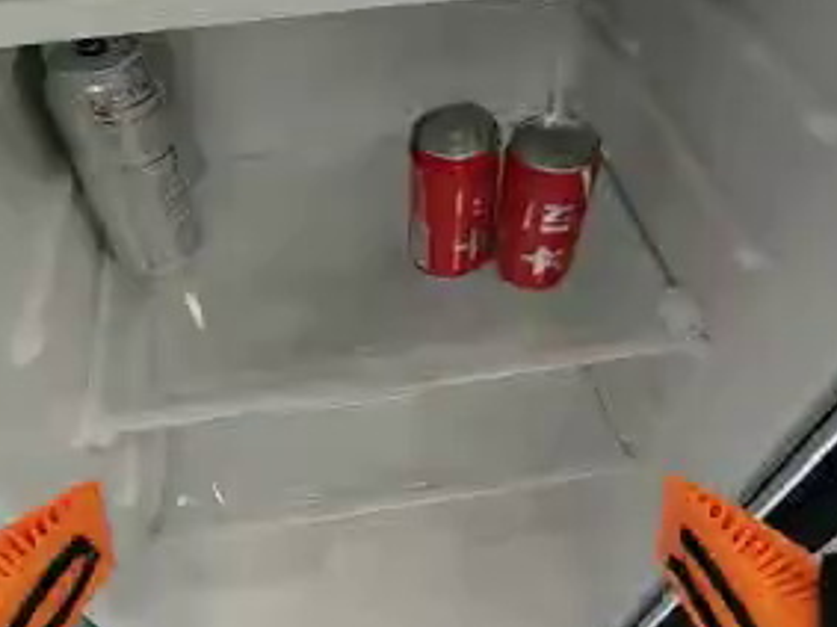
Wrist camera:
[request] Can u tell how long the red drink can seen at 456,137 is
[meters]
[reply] 0.107
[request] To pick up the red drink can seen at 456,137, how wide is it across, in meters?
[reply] 0.051
